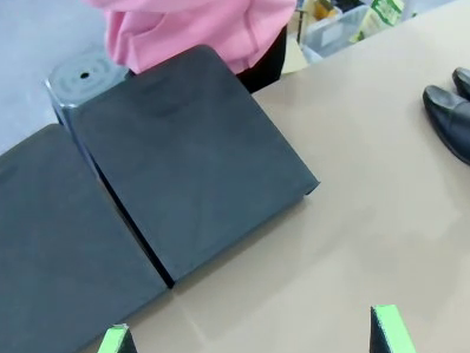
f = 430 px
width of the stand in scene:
21.2 cm
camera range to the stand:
51.1 cm
